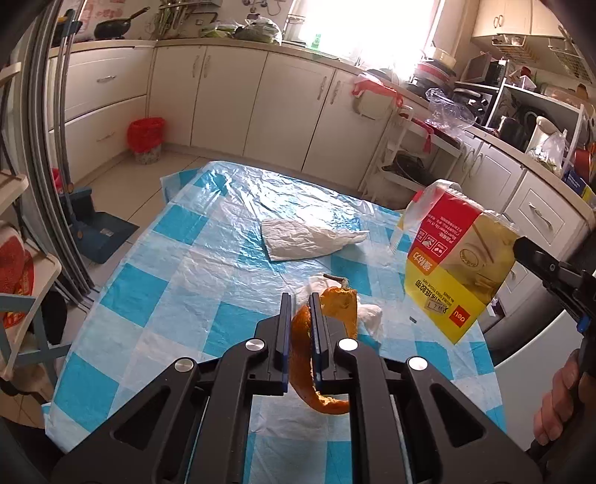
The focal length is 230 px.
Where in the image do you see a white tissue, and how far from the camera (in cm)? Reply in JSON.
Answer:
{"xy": [371, 317], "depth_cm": 20.4}

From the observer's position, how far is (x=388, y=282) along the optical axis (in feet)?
0.956

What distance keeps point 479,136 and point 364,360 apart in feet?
4.031

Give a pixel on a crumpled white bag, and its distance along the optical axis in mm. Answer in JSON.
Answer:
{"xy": [306, 244], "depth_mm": 286}

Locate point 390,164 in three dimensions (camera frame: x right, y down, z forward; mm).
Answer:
(460, -378, 1011)

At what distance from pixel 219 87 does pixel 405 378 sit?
4.607 ft

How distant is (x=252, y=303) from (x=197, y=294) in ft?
0.177

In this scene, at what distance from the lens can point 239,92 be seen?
41.12 inches

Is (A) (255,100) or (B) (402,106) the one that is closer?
(B) (402,106)

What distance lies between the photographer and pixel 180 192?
299mm

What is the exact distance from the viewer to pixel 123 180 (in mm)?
945

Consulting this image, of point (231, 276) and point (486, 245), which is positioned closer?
point (486, 245)

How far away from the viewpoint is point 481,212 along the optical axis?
146 mm

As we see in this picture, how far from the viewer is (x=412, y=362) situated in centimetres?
6.5

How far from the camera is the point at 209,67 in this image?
0.939m

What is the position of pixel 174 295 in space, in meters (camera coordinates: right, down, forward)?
(-0.114, 0.050, 0.189)

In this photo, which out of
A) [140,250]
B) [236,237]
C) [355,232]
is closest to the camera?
[140,250]

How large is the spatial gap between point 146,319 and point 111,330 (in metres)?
0.037

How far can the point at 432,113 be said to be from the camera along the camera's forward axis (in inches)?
35.65

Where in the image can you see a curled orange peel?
(337, 309)
